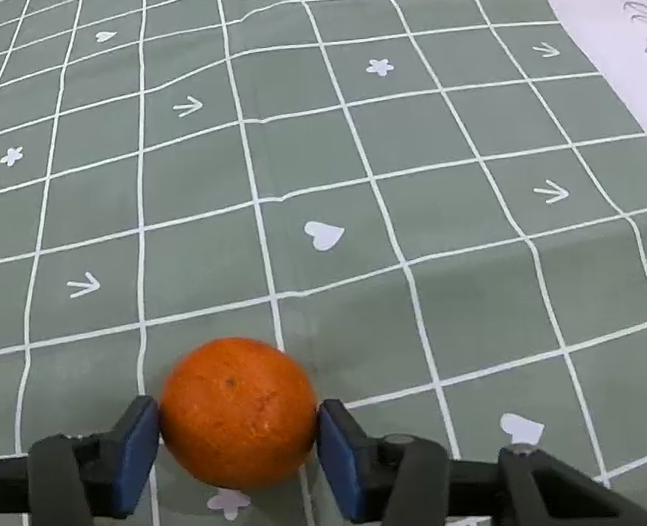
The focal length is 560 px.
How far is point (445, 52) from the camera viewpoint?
27.8cm

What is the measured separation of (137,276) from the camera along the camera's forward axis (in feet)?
0.696

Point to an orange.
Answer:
(239,412)

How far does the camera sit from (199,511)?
0.535 feet

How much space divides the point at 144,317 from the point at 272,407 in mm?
91

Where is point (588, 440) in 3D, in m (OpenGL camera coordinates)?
(0.091, -0.058, -0.168)

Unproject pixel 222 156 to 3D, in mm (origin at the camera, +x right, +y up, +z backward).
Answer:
(-44, 47, -244)

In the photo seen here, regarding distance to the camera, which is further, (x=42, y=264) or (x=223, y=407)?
(x=42, y=264)

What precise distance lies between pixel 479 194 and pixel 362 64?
0.097 meters

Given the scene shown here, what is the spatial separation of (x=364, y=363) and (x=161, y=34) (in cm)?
23.3

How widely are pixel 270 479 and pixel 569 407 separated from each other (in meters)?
0.107

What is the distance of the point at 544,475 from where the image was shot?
0.083 m

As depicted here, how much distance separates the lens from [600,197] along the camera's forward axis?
222 mm

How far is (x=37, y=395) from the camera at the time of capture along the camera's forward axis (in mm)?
185

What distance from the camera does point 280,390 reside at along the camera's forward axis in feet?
0.439

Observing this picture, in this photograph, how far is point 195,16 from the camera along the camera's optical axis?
0.313 metres

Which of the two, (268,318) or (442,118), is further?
(442,118)

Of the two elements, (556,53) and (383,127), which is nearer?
(383,127)
